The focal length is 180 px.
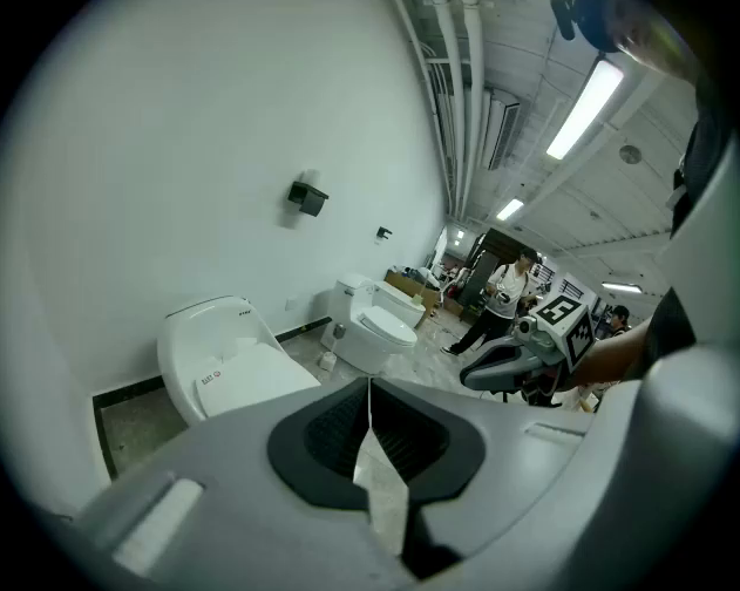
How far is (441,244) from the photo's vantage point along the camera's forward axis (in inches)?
199.60

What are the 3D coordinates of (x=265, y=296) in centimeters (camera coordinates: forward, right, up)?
(97.2, -62.6, -0.5)

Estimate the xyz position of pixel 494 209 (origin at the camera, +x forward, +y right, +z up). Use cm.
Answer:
(336.0, 287.6, 198.2)

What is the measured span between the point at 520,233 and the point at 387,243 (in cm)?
393.8

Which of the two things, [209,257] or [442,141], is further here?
[442,141]

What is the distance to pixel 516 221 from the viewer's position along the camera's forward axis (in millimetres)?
3190

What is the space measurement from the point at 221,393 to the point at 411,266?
376.6 centimetres

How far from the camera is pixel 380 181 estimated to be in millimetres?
1380

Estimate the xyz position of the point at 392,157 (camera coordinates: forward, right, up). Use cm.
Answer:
(132.2, 20.0, 121.9)

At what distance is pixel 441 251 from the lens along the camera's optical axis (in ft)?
16.932

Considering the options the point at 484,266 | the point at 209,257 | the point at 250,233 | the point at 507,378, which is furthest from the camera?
the point at 484,266

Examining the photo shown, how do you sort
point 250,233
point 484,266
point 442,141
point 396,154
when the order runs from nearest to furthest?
point 250,233 < point 396,154 < point 442,141 < point 484,266

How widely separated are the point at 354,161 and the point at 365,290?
37.50 inches

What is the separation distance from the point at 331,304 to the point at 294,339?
455 millimetres

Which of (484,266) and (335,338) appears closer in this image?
(335,338)

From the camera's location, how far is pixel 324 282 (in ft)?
4.725

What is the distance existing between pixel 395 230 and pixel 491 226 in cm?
372.5

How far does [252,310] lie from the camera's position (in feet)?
2.051

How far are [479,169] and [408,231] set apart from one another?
172.2cm

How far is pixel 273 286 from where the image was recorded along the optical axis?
3.267 ft

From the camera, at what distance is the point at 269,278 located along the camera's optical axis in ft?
3.070

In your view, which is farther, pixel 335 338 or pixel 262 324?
pixel 335 338

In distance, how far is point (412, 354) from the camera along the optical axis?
1.963 meters
